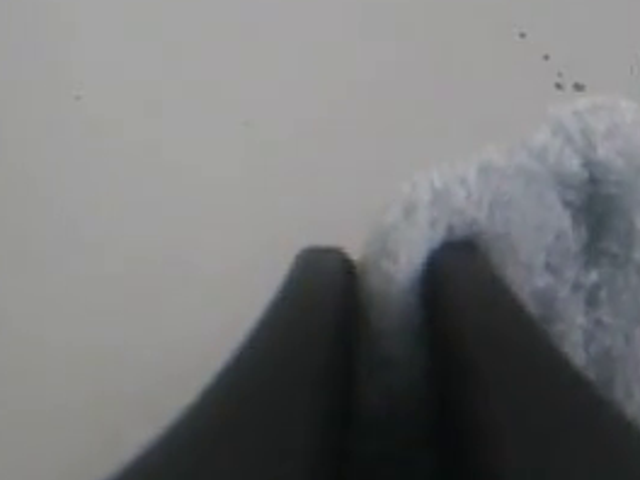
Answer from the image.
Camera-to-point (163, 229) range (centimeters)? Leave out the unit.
65.0
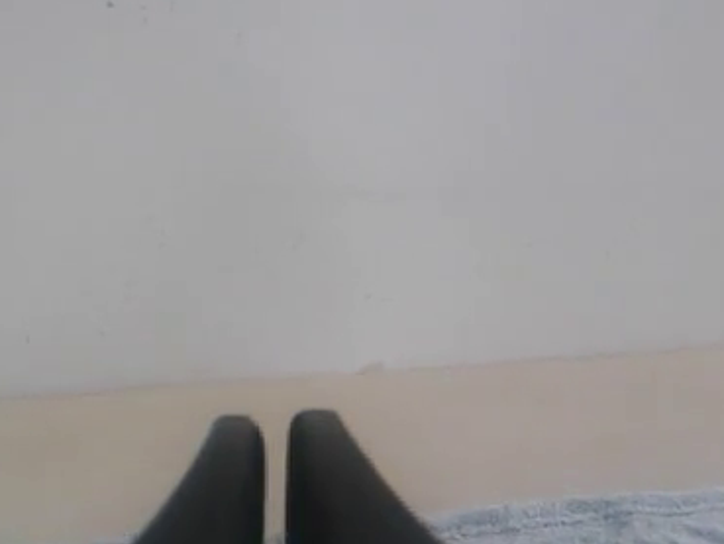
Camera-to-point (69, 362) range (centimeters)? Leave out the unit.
70.2
